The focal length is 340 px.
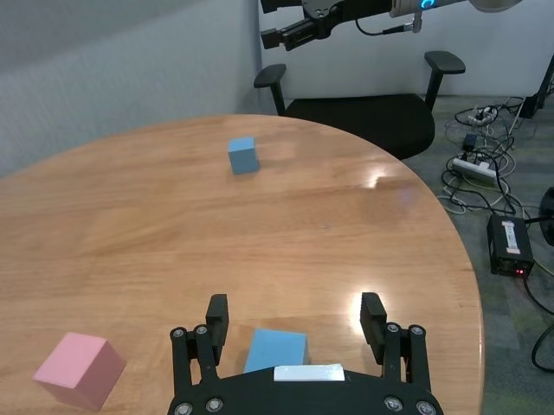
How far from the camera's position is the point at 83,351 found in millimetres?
199

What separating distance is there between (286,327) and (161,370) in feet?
0.277

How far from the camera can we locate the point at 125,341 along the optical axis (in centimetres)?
23.7

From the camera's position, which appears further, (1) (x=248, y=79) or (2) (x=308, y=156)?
(1) (x=248, y=79)

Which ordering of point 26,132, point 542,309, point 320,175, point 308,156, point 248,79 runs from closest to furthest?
point 320,175 < point 308,156 < point 26,132 < point 542,309 < point 248,79

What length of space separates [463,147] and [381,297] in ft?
5.937

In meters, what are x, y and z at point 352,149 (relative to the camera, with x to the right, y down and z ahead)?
(0.095, -0.074, 0.404)

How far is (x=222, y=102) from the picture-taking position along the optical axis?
1129 millimetres

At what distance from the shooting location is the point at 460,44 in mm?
1196

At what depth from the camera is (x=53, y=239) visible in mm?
347

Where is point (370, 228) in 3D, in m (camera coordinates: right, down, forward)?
(0.084, 0.015, 0.292)

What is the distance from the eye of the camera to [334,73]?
134.0cm

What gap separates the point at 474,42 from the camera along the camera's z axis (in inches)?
46.57

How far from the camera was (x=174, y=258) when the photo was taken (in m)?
0.298

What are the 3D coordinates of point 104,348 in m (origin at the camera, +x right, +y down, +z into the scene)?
(-0.101, 0.083, 0.202)

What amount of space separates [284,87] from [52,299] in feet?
4.253

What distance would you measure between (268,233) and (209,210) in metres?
0.075

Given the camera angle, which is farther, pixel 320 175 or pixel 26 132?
pixel 26 132

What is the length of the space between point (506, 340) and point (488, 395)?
0.184 meters

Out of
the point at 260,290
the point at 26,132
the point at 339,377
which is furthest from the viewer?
the point at 26,132

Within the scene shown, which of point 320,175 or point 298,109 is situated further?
point 298,109

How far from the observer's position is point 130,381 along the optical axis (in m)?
0.213

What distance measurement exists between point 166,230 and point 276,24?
1.162m
